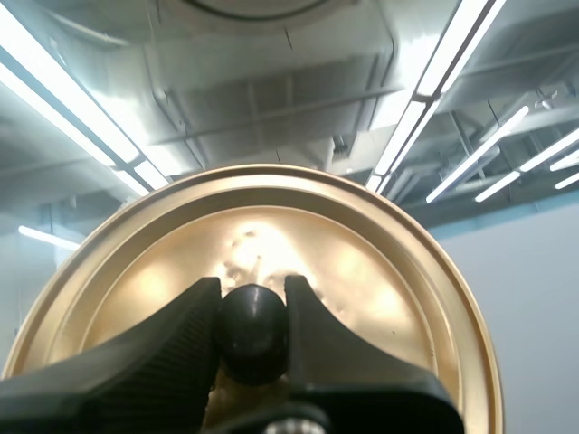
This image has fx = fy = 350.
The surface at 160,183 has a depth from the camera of 8.5 ft.
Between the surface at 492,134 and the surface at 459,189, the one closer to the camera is the surface at 492,134.
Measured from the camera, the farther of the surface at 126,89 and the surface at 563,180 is the surface at 563,180.
